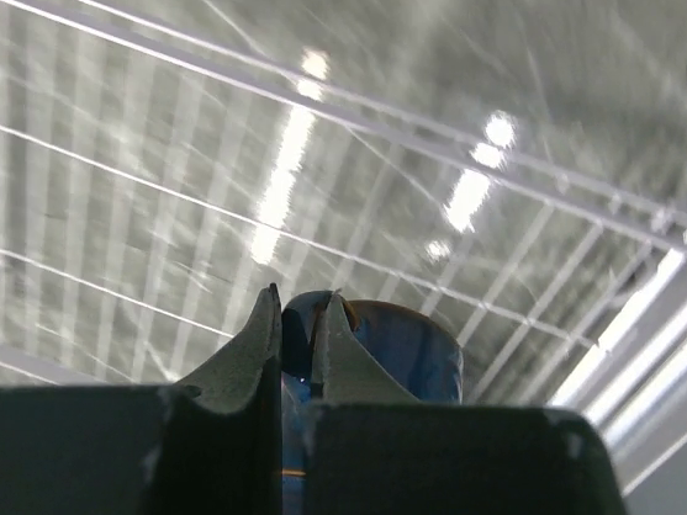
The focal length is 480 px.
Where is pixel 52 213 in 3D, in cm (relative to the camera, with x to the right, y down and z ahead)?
(-20.8, -3.1, 33.5)

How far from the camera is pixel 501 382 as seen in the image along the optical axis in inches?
13.95

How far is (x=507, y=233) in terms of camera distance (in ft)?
0.976

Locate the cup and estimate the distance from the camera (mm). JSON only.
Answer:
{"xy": [395, 344], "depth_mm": 160}

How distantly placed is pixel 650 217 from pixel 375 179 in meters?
0.160

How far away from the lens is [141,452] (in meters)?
0.031

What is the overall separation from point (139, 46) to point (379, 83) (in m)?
0.140

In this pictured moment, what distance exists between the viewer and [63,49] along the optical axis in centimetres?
27.7

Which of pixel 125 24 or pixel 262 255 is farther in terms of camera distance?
pixel 262 255

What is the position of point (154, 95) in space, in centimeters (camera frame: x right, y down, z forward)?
(-11.4, -9.8, 28.4)

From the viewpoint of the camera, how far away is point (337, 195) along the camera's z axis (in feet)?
0.984

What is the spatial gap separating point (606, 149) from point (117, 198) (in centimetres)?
30.4

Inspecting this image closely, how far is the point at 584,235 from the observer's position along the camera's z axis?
29.2cm

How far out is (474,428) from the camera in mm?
33

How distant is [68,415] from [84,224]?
0.348 meters

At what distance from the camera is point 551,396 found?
0.354 metres

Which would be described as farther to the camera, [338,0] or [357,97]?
[357,97]

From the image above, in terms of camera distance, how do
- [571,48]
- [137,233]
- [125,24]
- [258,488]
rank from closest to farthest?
[258,488]
[571,48]
[125,24]
[137,233]
